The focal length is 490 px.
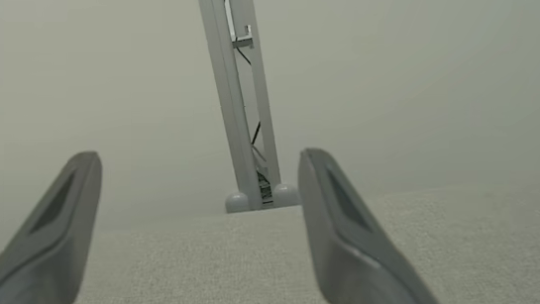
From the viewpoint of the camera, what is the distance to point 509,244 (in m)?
0.392

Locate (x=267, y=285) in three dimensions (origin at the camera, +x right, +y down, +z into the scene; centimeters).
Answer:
(-0.3, 9.8, 37.1)

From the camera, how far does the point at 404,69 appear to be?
0.712 m

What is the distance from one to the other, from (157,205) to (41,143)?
0.208 meters

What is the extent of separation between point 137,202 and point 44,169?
0.518 feet

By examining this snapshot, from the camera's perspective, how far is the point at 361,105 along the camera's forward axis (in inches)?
28.87

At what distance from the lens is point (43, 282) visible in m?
0.074

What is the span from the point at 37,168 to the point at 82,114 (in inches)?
4.92

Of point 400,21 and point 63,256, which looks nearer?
point 63,256

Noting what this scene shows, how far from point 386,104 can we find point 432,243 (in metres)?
0.358

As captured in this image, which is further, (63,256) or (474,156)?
(474,156)

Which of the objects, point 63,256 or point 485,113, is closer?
point 63,256

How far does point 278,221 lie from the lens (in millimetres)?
476

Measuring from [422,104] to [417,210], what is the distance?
0.314 metres

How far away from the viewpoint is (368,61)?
2.317 ft

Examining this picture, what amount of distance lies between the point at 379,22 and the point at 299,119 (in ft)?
0.575

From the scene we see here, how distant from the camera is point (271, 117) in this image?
74.1 cm

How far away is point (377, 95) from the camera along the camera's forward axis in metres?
0.727

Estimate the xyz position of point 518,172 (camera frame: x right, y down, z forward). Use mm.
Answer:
(358, 29, 776)

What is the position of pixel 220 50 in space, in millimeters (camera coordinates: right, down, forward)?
(-71, -146, 691)

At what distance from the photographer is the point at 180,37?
2.216 ft
